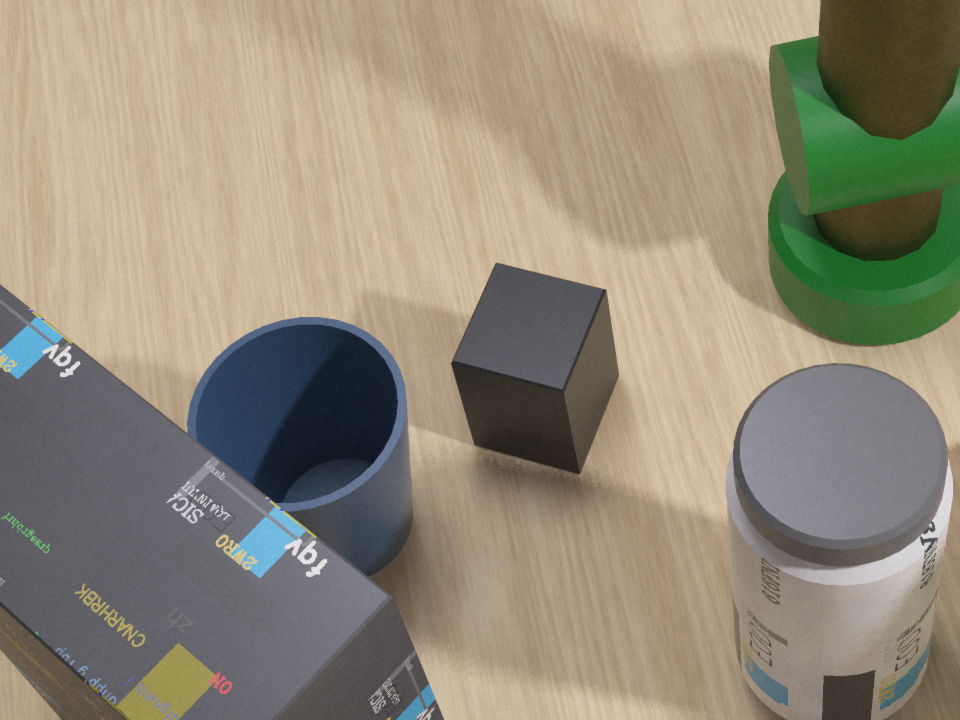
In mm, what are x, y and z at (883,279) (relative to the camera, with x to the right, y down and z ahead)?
(145, -29, 706)

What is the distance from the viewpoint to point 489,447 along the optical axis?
0.729 metres

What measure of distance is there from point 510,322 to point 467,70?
18.0cm

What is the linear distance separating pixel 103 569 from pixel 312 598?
55 millimetres

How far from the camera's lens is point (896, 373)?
0.725 metres

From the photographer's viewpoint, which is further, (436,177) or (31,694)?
(436,177)

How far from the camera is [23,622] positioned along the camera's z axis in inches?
19.11

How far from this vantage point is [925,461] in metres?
0.548

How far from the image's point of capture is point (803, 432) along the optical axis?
21.95 inches

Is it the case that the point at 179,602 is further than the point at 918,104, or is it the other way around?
the point at 918,104

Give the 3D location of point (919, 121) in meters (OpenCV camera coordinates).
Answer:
(0.144, -0.078, 0.639)

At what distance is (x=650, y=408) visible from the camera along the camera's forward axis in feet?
2.399

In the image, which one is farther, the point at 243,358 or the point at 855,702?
the point at 243,358

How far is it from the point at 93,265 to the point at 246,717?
0.374m

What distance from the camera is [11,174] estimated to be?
833 mm

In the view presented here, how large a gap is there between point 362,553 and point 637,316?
148 mm

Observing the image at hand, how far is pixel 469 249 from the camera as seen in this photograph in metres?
0.780
